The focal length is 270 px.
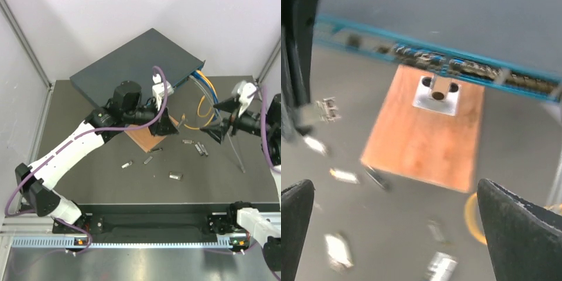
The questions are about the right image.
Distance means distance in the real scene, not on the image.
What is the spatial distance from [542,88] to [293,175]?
0.453 m

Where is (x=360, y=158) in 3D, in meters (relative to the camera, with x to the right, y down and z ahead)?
(-0.127, 0.036, 0.552)

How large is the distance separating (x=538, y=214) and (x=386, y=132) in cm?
49.8

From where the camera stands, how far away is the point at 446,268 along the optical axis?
45.5 cm

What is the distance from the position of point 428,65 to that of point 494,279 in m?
0.372

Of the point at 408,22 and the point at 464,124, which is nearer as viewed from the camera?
the point at 408,22

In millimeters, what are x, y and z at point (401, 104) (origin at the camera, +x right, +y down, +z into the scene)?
(-46, -83, 628)

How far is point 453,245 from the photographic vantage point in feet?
1.581

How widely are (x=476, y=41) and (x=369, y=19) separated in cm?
12.5

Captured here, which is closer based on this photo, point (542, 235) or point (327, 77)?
point (542, 235)

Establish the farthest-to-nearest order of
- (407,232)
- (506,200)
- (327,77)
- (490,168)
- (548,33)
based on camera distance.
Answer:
(327,77) → (490,168) → (407,232) → (548,33) → (506,200)

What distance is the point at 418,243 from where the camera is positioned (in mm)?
476

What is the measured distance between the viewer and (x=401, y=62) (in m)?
0.320

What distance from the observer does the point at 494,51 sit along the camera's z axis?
311mm

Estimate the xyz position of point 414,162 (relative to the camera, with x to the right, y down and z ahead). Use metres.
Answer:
(-0.014, 0.044, 0.551)

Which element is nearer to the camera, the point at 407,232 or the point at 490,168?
the point at 407,232

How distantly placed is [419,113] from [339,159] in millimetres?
206

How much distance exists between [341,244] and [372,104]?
31.7cm

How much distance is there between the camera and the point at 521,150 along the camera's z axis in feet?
1.998

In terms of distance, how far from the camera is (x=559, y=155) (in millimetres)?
614

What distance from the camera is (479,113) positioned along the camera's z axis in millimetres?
642

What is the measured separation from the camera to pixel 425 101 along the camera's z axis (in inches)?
25.08

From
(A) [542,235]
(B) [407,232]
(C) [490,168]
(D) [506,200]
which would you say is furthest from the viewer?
(C) [490,168]
